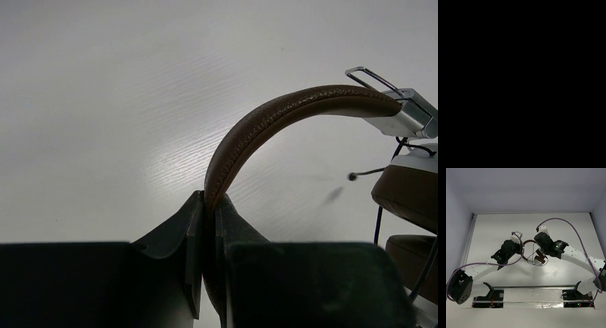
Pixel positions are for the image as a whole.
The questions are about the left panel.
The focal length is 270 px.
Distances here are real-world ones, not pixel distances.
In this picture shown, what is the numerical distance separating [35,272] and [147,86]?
292 millimetres

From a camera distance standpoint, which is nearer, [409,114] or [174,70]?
[409,114]

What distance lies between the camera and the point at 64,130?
268 millimetres

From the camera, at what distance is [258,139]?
4.69 inches

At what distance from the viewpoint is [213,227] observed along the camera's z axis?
0.118m

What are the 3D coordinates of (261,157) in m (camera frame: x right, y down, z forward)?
(0.044, -0.011, 0.296)

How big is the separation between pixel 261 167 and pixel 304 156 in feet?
0.183

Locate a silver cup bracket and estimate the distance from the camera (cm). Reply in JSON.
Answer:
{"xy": [404, 118], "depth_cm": 13.1}

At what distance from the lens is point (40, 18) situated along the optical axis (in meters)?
0.301

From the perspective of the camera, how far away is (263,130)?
0.118 m

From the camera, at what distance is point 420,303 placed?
0.469 ft

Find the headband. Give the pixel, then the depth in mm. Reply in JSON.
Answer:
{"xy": [274, 116], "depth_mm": 118}

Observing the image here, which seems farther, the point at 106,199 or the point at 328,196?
the point at 328,196

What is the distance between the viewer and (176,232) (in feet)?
0.292

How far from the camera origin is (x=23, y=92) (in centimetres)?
27.3

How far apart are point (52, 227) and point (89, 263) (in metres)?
0.252

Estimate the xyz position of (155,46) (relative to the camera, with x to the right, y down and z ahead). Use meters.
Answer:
(-0.078, -0.144, 0.316)

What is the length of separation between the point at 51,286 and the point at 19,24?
374mm

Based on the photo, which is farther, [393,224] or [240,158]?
[393,224]
